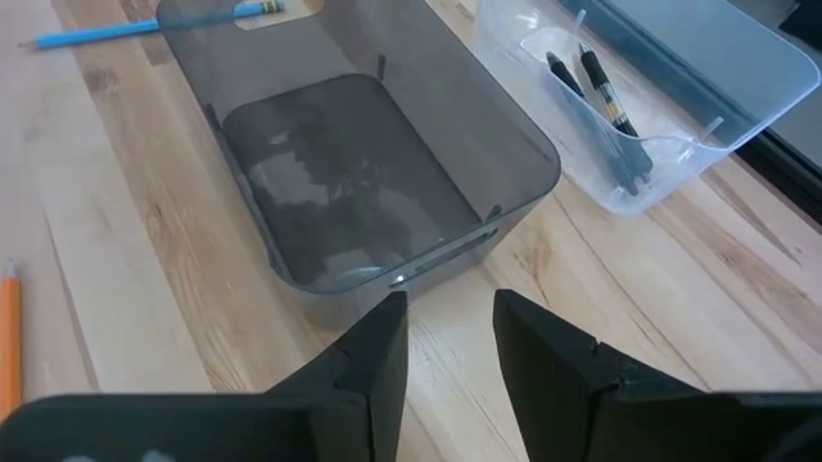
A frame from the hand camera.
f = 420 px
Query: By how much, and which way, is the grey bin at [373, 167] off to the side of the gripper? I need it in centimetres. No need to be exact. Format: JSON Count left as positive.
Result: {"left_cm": 4}
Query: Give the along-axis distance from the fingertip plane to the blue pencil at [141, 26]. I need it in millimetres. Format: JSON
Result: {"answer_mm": 254}
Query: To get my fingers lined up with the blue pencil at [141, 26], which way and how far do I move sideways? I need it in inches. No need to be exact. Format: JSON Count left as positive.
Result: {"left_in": 8}
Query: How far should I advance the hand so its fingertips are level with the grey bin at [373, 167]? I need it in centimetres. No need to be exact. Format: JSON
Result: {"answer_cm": 18}
